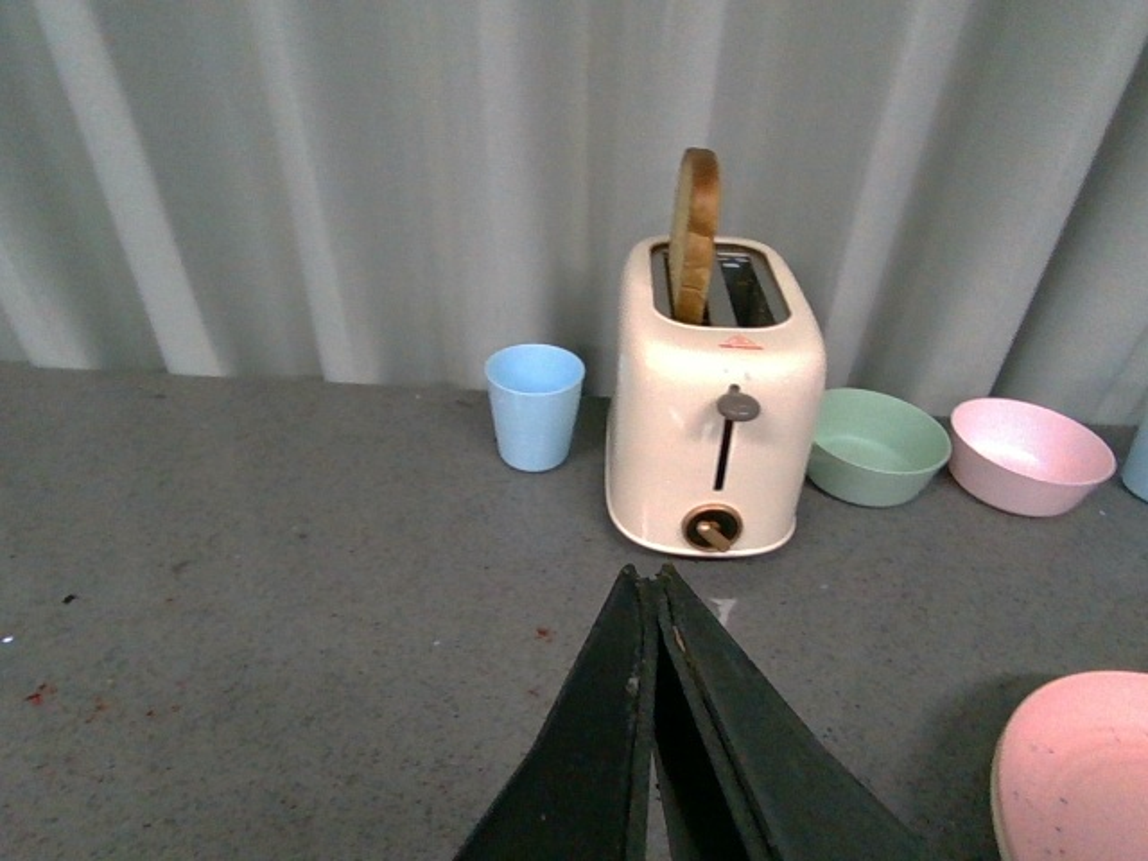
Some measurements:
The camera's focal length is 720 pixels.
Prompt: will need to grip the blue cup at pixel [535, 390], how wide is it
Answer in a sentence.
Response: The blue cup at pixel [535, 390] is approximately 6.7 cm in width.

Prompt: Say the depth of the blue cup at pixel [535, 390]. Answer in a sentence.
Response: The blue cup at pixel [535, 390] lies at roughly 62.1 cm from the camera.

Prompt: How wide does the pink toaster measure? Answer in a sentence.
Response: To fit around the pink toaster, the fingers should spread 12.8 cm.

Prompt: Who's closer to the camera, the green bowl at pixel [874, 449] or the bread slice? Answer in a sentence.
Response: Out of the green bowl at pixel [874, 449] and the bread slice, closest to the camera is the bread slice.

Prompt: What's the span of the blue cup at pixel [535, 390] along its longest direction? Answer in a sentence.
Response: A ruler laid along the blue cup at pixel [535, 390] would read about 10.9 cm.

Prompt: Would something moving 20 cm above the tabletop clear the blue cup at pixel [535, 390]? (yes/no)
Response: yes

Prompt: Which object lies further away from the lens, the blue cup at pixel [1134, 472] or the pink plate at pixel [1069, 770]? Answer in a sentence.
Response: In terms of distance to the camera, between the blue cup at pixel [1134, 472] and the pink plate at pixel [1069, 770] the larger belongs to the blue cup.

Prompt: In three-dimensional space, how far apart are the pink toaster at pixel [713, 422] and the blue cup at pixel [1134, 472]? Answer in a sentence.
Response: The straight-line distance between the pink toaster at pixel [713, 422] and the blue cup at pixel [1134, 472] is 42.5 cm.

